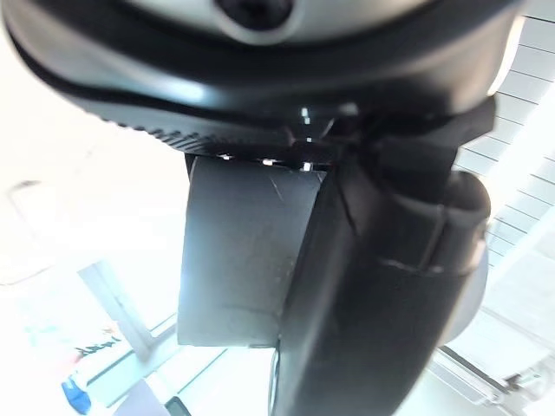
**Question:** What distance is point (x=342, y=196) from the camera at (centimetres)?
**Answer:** Around 5.3 cm.

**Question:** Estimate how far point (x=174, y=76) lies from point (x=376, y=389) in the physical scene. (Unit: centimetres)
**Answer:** Around 7.9 cm.

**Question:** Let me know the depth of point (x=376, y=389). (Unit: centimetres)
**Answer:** Around 6.3 cm.

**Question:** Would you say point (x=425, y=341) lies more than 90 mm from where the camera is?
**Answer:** No.

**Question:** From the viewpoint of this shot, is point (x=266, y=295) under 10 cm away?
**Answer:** Yes.

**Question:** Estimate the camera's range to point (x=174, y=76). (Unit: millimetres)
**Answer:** Around 45 mm.

